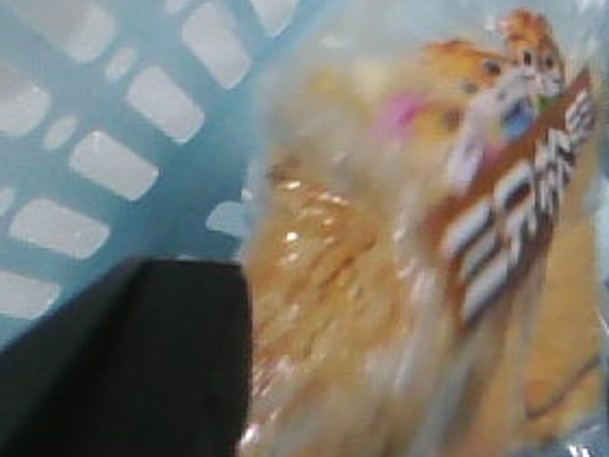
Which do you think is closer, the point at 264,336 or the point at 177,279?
the point at 177,279

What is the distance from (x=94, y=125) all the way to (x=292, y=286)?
97 millimetres

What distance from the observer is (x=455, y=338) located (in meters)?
0.184

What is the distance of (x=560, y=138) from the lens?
0.638ft

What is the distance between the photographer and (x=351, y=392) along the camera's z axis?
0.186 meters

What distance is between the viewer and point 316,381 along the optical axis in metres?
0.187

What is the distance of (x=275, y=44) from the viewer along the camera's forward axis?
0.315 meters

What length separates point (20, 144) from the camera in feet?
0.810

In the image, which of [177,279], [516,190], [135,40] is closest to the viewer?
[177,279]

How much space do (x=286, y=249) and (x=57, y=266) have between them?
0.121 metres

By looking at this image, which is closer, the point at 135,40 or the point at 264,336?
the point at 264,336

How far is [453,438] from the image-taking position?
19.0 centimetres

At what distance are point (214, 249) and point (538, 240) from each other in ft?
0.464

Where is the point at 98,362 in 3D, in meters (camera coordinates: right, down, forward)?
(-0.018, 0.012, 0.101)

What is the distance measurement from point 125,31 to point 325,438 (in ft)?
0.363

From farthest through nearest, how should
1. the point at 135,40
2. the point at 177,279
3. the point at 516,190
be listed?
1. the point at 135,40
2. the point at 516,190
3. the point at 177,279

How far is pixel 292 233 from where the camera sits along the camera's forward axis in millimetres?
196

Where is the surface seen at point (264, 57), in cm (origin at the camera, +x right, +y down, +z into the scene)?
(-1.2, -5.0, 31.6)

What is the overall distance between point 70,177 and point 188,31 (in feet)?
0.151

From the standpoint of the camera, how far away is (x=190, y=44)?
0.278 meters

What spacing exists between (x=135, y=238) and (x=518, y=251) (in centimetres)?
15.1

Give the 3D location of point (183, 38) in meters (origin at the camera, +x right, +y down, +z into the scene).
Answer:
(-0.031, -0.048, 0.273)
